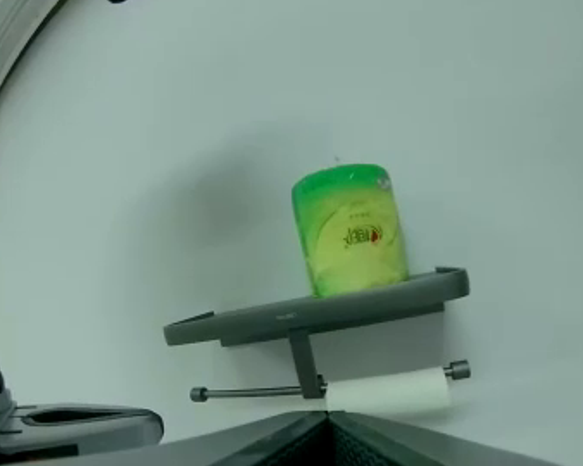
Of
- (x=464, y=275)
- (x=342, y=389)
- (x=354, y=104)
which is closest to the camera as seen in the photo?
(x=464, y=275)

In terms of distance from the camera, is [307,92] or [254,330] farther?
[307,92]

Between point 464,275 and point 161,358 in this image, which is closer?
point 464,275

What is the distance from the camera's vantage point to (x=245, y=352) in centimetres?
30.8

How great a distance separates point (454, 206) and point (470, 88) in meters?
0.147

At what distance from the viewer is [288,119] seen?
12.63 inches

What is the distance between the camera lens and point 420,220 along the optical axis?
0.837ft

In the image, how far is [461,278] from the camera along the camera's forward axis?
0.518 ft

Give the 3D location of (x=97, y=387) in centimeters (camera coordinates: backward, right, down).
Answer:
(-41.1, -40.1, 28.5)

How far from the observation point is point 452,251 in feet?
0.785

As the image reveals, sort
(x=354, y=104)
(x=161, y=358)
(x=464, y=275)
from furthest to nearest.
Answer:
(x=161, y=358)
(x=354, y=104)
(x=464, y=275)

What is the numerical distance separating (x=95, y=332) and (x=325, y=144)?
501 mm

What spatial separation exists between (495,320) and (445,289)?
0.128 metres

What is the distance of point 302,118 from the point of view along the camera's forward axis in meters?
0.315

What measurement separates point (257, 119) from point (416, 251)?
0.253 metres

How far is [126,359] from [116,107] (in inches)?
17.47

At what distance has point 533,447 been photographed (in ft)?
0.532

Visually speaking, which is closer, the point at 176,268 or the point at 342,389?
the point at 342,389

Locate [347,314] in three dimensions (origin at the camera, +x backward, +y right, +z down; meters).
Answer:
(-0.181, 0.041, 0.060)

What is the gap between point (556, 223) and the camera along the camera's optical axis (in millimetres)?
199

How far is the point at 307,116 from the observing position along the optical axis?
1.026ft

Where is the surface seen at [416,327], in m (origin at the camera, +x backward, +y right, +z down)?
(-0.243, 0.133, 0.098)

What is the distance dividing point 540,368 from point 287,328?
286 millimetres
